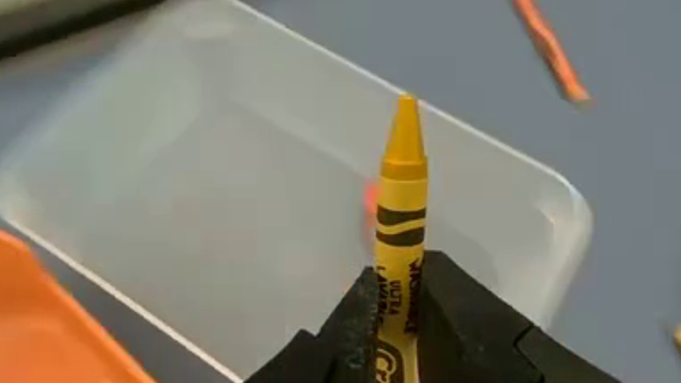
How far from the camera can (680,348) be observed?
10.23 inches

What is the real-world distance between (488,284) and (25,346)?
199mm

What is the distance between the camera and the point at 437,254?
104 millimetres

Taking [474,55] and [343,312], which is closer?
[343,312]

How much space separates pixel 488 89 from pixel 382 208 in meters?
0.243

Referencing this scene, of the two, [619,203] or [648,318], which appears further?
[619,203]

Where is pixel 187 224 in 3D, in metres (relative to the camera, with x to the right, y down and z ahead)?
(-0.071, 0.015, 0.265)

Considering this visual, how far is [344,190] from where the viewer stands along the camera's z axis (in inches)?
11.02

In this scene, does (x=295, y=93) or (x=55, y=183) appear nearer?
(x=55, y=183)

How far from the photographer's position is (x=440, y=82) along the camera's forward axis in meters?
0.320

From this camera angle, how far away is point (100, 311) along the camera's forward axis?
0.246 metres

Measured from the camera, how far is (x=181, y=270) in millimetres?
255

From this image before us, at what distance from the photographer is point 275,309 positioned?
0.822ft

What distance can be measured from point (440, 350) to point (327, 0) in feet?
0.978

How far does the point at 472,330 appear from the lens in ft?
0.243

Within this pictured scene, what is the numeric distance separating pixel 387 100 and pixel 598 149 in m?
0.139

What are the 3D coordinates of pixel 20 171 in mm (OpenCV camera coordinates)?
(-119, -8, 208)
